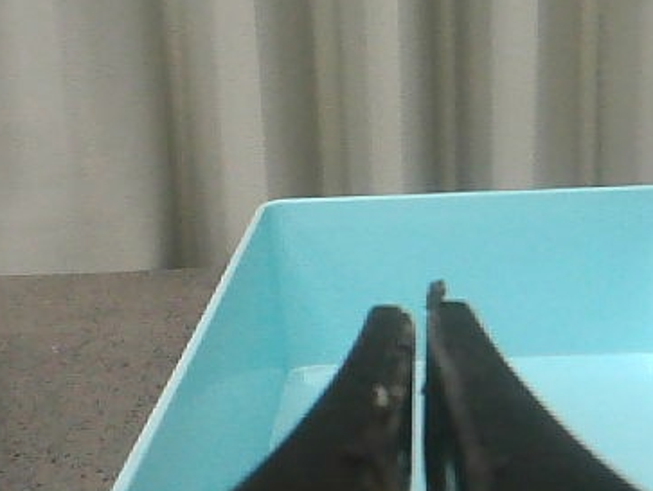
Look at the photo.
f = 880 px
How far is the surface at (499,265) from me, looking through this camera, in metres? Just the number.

0.500

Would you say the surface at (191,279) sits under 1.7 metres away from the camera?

yes

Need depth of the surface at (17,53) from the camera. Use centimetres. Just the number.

66.6

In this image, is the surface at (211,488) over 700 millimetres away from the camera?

no

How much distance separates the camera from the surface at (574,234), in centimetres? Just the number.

49.2

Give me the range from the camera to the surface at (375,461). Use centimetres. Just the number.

7.5

